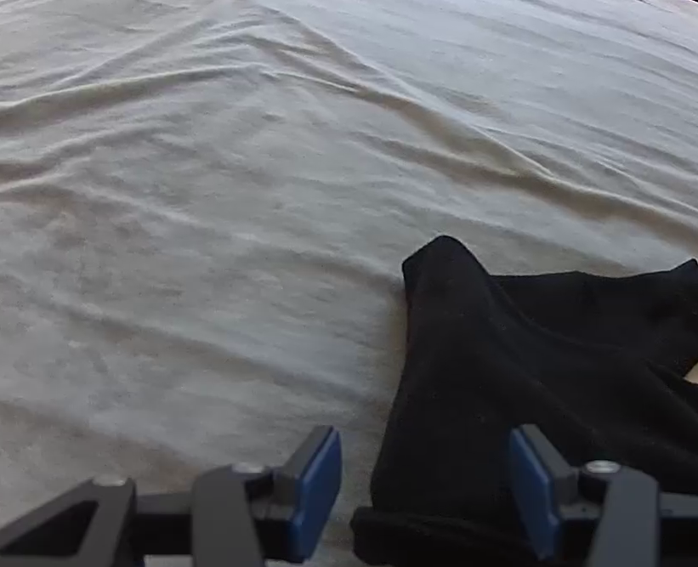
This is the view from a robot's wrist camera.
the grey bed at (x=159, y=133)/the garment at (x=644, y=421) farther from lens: The grey bed
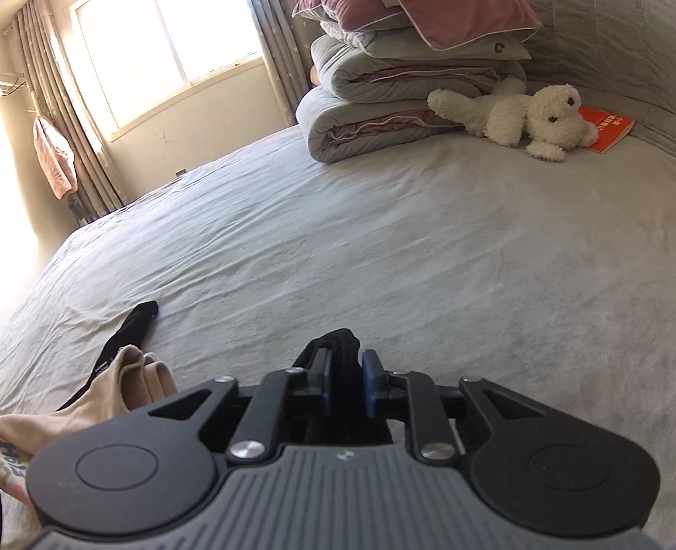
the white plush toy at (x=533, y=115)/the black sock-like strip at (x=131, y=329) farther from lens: The white plush toy
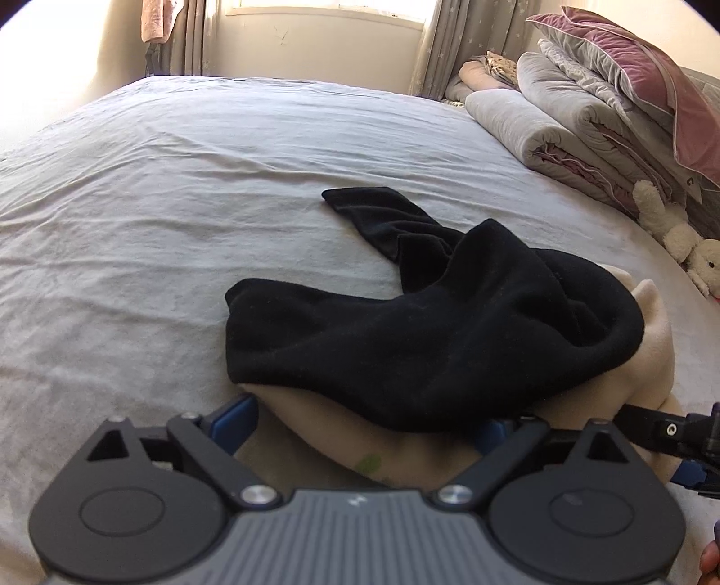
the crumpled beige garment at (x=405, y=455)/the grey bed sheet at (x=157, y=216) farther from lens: The grey bed sheet
